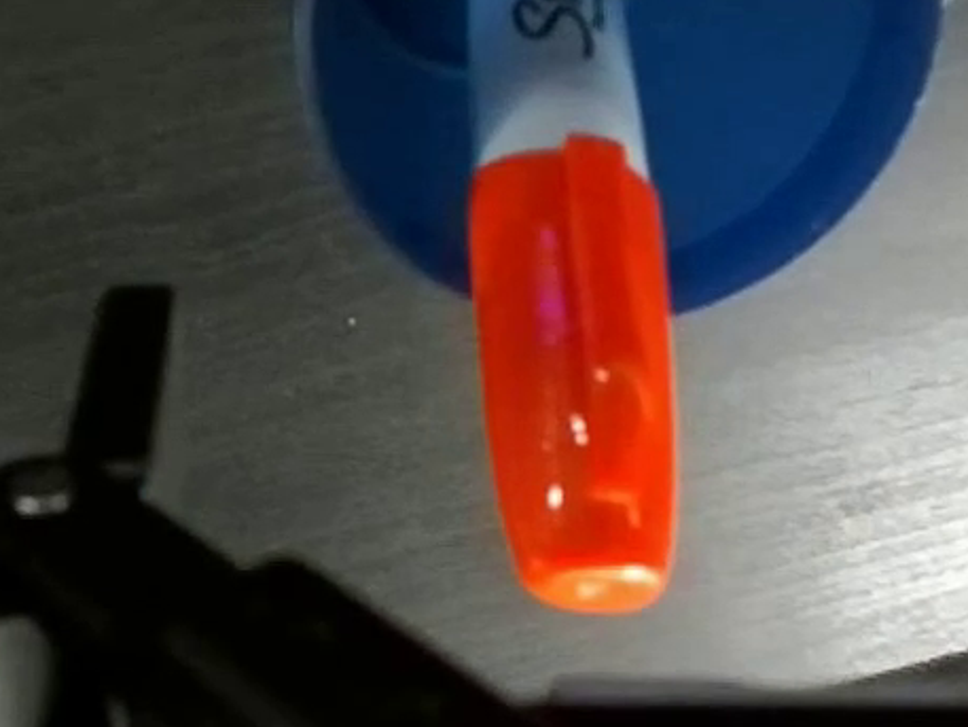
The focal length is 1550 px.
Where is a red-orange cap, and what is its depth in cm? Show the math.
Pixel: (570, 268)
Opposite edges: (555, 149), (606, 611)
Span in the image = sqrt((606 - 555)^2 + (611 - 149)^2) = 465 px
Physical span ≈ 5.0 cm
Distance from the camera = focal length * physical span / span in the image = 1550 * 5.0 / 465 = 16.7 cm
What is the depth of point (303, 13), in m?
0.171
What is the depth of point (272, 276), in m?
0.271
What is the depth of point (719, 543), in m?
0.297
